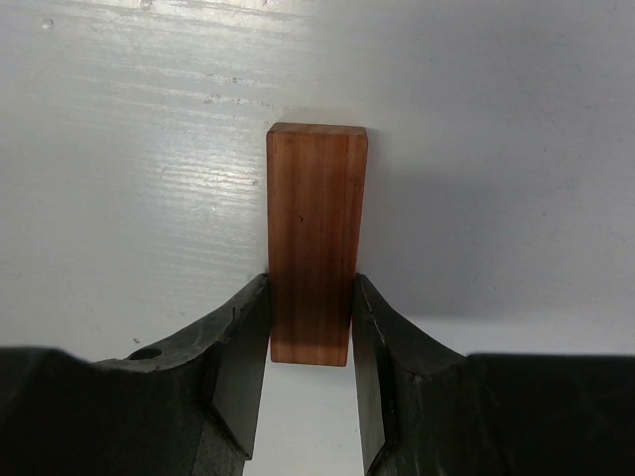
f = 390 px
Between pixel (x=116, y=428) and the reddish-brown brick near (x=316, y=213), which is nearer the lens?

pixel (x=116, y=428)

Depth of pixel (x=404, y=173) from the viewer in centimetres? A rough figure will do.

13 cm

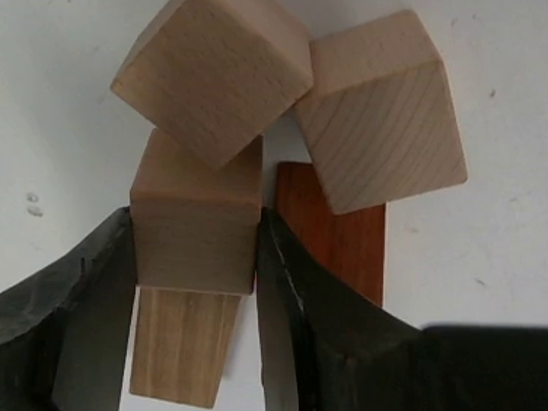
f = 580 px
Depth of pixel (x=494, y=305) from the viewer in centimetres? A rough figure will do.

19 cm

